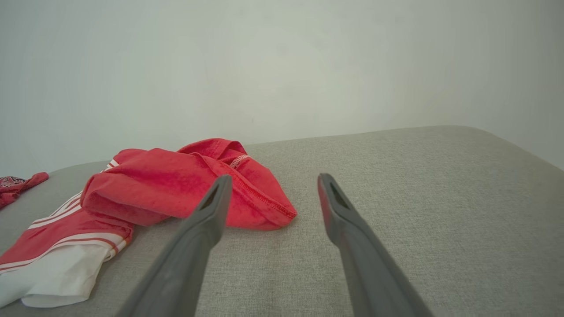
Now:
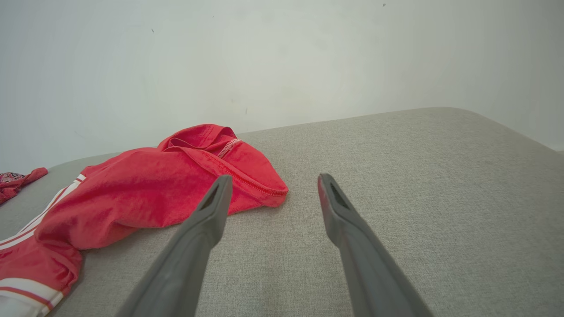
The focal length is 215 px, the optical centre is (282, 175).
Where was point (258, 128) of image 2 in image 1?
[264, 138]
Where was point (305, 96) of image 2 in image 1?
[313, 108]
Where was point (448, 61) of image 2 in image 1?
[461, 78]
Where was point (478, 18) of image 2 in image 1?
[493, 36]
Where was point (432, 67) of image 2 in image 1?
[444, 84]
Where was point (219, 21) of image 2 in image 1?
[230, 31]
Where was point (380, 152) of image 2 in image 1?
[394, 174]
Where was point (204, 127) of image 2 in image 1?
[211, 142]
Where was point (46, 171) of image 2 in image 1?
[47, 176]
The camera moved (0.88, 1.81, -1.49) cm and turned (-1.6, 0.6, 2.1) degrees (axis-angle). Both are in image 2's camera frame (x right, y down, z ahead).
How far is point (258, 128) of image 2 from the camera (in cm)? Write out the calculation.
Match in image 1: (264, 138)
Lens distortion: small
With the camera's turn undone = (264, 138) rotated by (1.6, -0.6, -2.1) degrees = (260, 132)
Disparity in y = 132 - 128 = 4 px, too small to triangulate
Depth ≈ 65.5 cm
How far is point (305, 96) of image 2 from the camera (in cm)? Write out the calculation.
Match in image 1: (313, 108)
Lens distortion: small
With the camera's turn undone = (313, 108) rotated by (1.6, -0.6, -2.1) degrees = (308, 100)
Disparity in y = 100 - 96 = 4 px, too small to triangulate
Depth ≈ 60.0 cm
